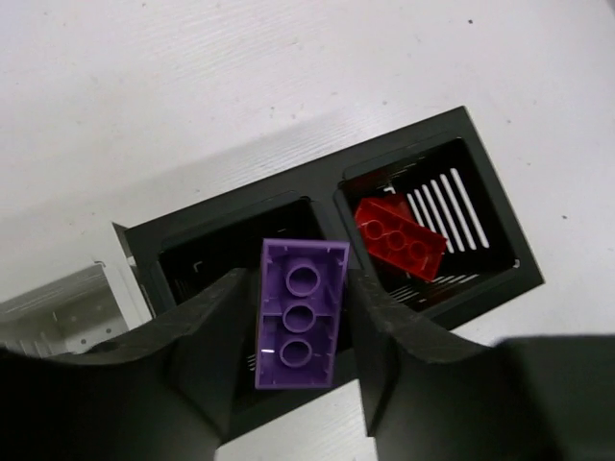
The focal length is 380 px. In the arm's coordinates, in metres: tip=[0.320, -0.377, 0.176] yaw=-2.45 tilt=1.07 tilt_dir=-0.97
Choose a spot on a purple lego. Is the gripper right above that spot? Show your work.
Purple lego: at (302, 271)
Spot straight below the gripper: (295, 276)
Offset right in the picture ≈ 0.002 m
Offset up in the picture ≈ 0.002 m
Picture right, in the arm's axes = (cos(yaw), sin(yaw)) = (cos(-2.45), sin(-2.45)) = (-0.770, -0.638)
Picture up, in the arm's axes = (-sin(yaw), cos(yaw)) = (0.638, -0.770)
Move = offset right × picture right + offset up × picture up = 0.002 × (-0.770, -0.638) + 0.002 × (0.638, -0.770) = (0.000, -0.003) m
Target = tip + move = (0.320, -0.377) + (0.000, -0.003) = (0.320, -0.380) m
Length of the move = √(0.000² + (-0.003)²) = 0.003 m
Lined up (within 0.02 m)? 0.003 < 0.02, so yes
